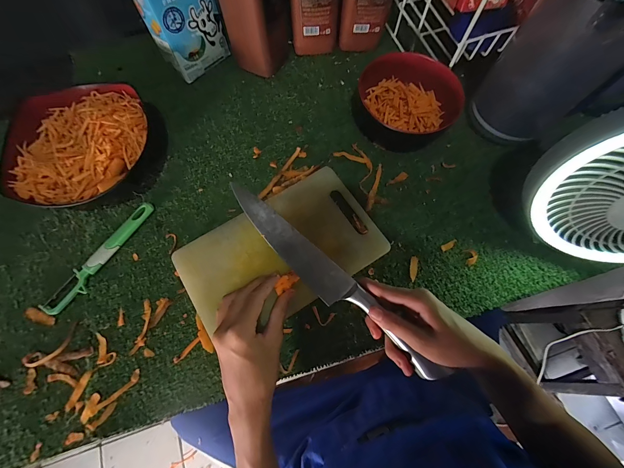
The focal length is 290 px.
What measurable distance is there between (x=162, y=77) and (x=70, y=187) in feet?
0.818

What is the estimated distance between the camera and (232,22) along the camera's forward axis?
40.8 centimetres

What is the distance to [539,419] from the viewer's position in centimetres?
28.4

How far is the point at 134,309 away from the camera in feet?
1.150

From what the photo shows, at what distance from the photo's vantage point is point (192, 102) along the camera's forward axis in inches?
18.16

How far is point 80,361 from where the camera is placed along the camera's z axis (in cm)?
33.1

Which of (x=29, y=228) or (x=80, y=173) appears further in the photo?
(x=29, y=228)

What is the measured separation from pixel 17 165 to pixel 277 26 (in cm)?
38.9

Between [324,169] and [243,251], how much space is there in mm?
161

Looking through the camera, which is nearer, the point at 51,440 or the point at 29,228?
the point at 51,440

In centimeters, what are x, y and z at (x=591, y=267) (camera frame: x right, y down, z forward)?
(35.7, 4.3, 36.7)

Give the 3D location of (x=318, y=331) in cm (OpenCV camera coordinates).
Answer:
(0.8, 11.5, 33.9)

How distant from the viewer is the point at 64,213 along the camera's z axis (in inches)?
15.82

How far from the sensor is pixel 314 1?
1.365 feet

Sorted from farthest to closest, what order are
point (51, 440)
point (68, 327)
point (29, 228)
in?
point (29, 228) > point (68, 327) > point (51, 440)

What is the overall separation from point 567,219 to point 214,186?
0.440 m

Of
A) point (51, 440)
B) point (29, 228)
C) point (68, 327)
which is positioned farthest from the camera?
point (29, 228)

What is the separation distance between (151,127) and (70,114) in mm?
98

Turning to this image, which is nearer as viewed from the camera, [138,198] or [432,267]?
[432,267]

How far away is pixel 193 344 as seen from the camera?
1.098 feet

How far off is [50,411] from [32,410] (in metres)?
0.020

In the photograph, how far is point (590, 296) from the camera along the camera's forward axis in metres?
0.823

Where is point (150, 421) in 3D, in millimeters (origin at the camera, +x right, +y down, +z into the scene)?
(-172, 201, 306)
